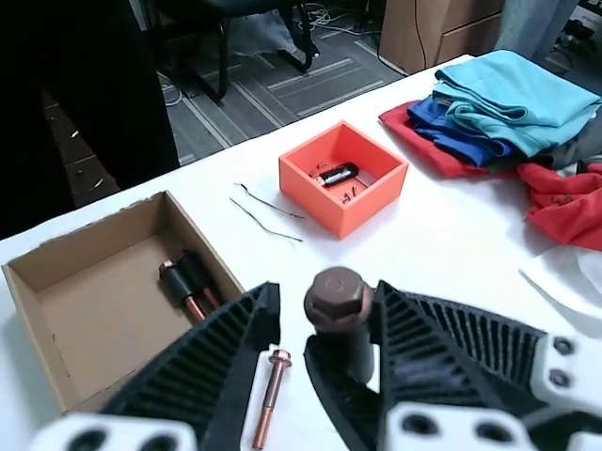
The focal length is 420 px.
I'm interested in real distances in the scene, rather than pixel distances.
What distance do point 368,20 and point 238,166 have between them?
5.963 ft

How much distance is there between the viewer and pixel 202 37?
74.10 inches

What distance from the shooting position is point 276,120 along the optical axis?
1.578m

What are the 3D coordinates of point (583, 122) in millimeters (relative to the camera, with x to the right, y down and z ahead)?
(344, -124, 517)

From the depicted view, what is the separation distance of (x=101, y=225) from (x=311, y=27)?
1881 millimetres

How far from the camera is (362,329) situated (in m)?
0.127

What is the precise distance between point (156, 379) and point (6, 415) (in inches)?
13.08

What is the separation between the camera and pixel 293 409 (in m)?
0.338

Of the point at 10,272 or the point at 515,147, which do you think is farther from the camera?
the point at 515,147

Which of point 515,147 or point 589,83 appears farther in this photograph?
point 589,83

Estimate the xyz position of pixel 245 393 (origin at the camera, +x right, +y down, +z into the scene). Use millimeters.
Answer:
(-14, 42, 105)

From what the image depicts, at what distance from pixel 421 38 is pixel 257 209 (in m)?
1.519

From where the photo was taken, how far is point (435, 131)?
0.525m

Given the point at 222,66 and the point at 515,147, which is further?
the point at 222,66

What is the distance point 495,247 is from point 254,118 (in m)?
1.267

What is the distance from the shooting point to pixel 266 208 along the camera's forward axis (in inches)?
18.48

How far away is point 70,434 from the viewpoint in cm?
7.1

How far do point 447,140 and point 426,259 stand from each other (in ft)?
0.528

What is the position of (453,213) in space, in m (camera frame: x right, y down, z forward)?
(0.170, -0.012, 0.473)

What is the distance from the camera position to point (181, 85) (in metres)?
1.698

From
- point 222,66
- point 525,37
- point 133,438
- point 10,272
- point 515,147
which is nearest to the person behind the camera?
point 133,438

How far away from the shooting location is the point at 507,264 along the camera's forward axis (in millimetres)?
430

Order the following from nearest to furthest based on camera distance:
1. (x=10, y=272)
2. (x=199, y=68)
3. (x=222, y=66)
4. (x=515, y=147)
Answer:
(x=10, y=272) → (x=515, y=147) → (x=222, y=66) → (x=199, y=68)
